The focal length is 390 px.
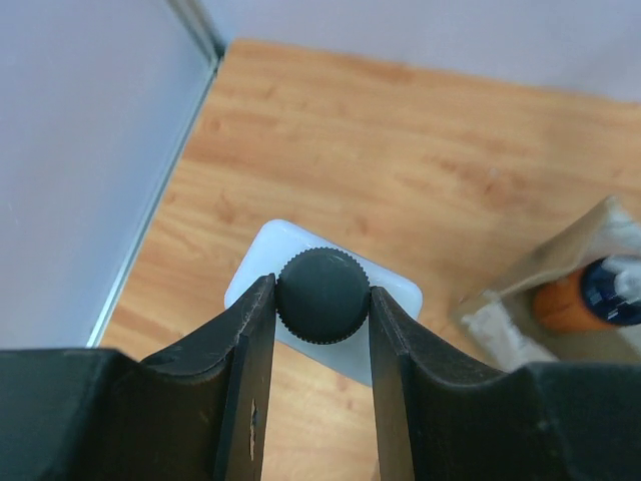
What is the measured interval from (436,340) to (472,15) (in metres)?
0.456

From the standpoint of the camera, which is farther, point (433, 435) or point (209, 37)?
point (209, 37)

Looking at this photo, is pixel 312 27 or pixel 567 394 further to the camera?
pixel 312 27

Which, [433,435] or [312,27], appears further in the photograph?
[312,27]

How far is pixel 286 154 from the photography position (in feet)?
1.754

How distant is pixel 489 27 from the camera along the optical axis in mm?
436

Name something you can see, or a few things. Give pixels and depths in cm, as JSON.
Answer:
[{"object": "white bottle", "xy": [259, 259], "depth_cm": 16.9}]

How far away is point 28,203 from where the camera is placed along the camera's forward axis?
1.405 feet

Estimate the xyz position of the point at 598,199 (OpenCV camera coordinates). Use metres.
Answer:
(0.312, -0.051, 0.444)

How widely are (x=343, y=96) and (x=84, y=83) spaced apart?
0.319 meters

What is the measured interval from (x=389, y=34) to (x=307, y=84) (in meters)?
0.129

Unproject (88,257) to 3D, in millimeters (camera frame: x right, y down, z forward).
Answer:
(-321, 17, 522)

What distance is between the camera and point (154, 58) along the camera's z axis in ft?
1.757

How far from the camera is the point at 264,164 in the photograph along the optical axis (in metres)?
0.537

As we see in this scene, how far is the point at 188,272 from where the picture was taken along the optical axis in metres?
0.517

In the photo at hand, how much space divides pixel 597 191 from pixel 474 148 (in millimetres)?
147

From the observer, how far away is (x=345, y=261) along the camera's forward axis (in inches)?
5.83

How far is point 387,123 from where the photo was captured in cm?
51.9
